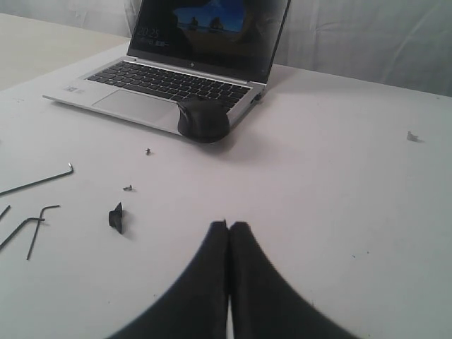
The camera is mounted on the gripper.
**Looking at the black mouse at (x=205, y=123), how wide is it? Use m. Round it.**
I'd estimate 0.07 meters.

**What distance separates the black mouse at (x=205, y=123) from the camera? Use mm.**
448 millimeters, roughly.

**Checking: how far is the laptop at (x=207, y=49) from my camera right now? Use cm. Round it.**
Maybe 66 centimeters.

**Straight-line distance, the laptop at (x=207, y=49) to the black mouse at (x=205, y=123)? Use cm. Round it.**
roughly 26 centimeters

